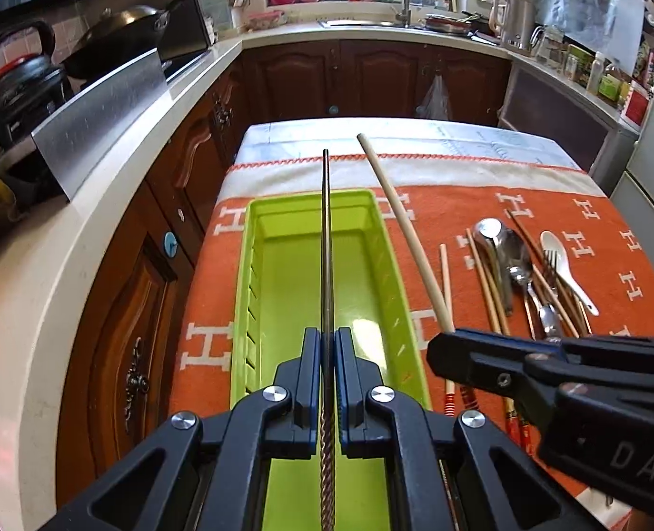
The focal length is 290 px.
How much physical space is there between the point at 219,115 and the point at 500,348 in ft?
2.453

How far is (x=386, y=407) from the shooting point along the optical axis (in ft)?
0.244

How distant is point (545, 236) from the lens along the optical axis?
0.892 feet

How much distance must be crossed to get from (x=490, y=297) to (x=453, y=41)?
1112mm

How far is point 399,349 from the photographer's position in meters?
0.195

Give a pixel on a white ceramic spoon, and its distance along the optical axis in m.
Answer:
(560, 265), 0.252 m

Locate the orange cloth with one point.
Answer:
(609, 245)

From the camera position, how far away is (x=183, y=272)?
1.411 ft

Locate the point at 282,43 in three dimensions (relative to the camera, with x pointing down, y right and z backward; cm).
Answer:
(-78.4, -15.4, -80.5)

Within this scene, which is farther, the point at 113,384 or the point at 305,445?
the point at 113,384

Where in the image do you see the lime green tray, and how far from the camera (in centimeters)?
(361,284), 25.7 centimeters

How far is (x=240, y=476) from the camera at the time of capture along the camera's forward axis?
1.94 inches

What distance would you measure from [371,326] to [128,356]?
0.863 ft

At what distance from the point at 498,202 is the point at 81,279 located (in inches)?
18.09

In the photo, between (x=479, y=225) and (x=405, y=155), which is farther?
(x=405, y=155)

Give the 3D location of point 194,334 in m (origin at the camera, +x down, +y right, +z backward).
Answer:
(0.060, -0.114, -0.230)

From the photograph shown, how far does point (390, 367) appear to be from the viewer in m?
0.207

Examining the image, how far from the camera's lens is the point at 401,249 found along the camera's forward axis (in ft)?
0.928

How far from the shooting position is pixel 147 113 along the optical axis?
1.107ft

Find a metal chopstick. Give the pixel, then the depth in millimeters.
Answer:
(326,245), 151 millimeters

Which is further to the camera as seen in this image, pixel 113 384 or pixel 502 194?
pixel 502 194
